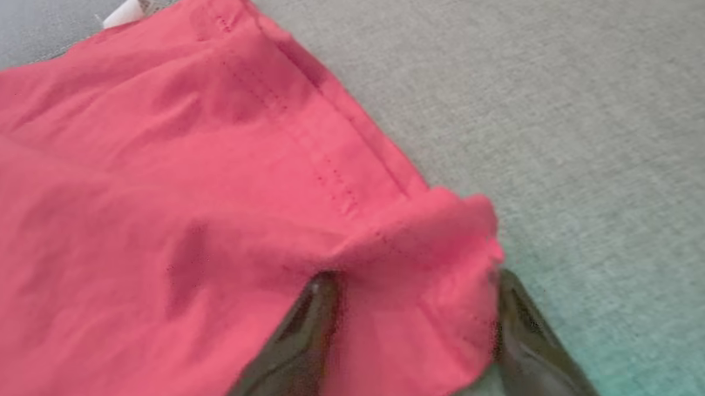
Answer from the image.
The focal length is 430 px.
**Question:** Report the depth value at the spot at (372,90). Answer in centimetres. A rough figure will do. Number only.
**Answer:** 16

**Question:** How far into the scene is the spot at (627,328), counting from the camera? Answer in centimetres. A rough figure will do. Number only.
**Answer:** 8

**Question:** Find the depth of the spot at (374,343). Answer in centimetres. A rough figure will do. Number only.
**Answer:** 9

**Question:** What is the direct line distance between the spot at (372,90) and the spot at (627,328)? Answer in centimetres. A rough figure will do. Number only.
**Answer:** 11

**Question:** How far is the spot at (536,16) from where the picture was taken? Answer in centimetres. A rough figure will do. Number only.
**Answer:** 17

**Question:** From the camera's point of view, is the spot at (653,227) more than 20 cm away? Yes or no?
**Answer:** No.

